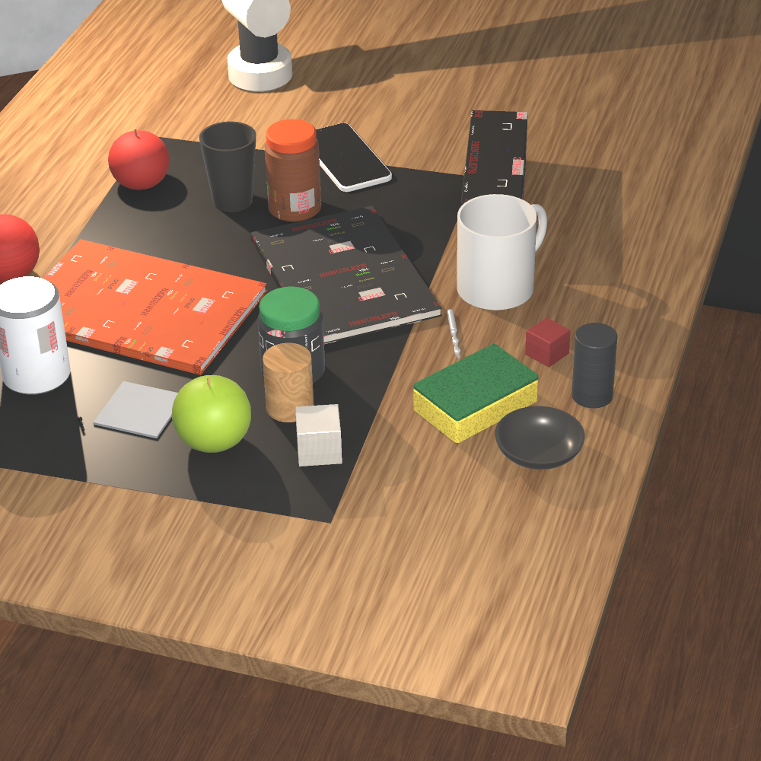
1. Could you tell me how far apart the tile at (x=138, y=409) and the book at (x=150, y=305) really are? A rough figure will do.
Roughly 0.2m.
2. Let me know the depth of the jar at (x=292, y=324). A rough figure will do.
Roughly 2.0m.
3. Say whether the book at (x=150, y=305) sits closer to the lens than the point at (x=267, y=115) does. Return a boolean.
True
4. How far from the cylinder at (x=594, y=365) is the point at (x=396, y=410)? A rough figure will do.
Roughly 0.2m.
5. Compared with the cylinder at (x=594, y=365), is the point at (x=444, y=116) farther from the camera? Return a boolean.
True
6. Report the depth value at the tile at (x=138, y=409). A rough figure will do.
Roughly 2.0m.
7. Estimate how far from the lens the point at (x=420, y=282) is. A rough figure will do.
Roughly 2.2m.
8. How far is the point at (x=420, y=282) from the point at (x=97, y=342)? A rough figure will do.
Roughly 0.4m.
